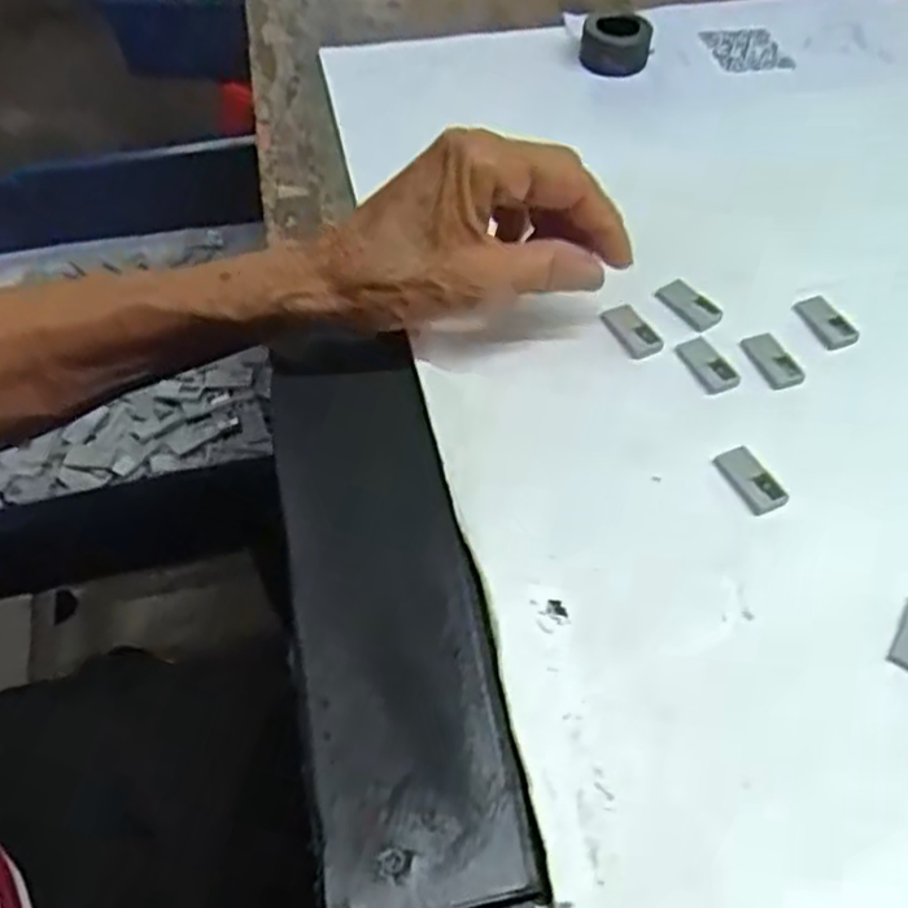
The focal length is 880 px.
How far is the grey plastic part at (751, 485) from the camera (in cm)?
32.2
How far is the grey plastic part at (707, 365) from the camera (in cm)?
35.6
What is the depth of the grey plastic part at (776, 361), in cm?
35.7
